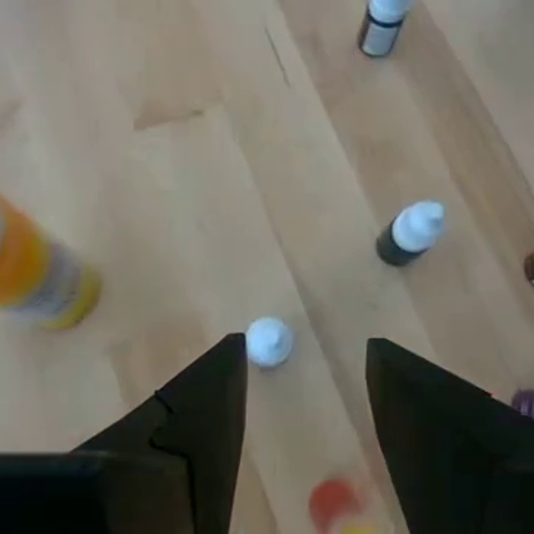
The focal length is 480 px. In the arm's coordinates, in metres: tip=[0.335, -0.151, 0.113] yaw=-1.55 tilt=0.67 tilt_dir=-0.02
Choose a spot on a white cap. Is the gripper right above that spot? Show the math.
White cap: at (267, 333)
Going straight down, the gripper lands at: (280, 391)
Offset right in the picture ~ -0.007 m
Offset up in the picture ~ 0.018 m
Picture right, in the arm's axes = (cos(yaw), sin(yaw)) = (cos(-1.55), sin(-1.55)) = (0.021, -1.000)
Picture up, in the arm's axes = (-sin(yaw), cos(yaw)) = (1.000, 0.021)
Move = offset right * picture right + offset up * picture up = -0.007 * (0.021, -1.000) + 0.018 * (1.000, 0.021) = (0.018, 0.007) m
New position = tip + move = (0.335, -0.151) + (0.018, 0.007) = (0.353, -0.144) m
Length of the move = sqrt(0.018**2 + 0.007**2) = 0.019 m
Lined up (within 0.02 m)? 0.019 < 0.02, so yes
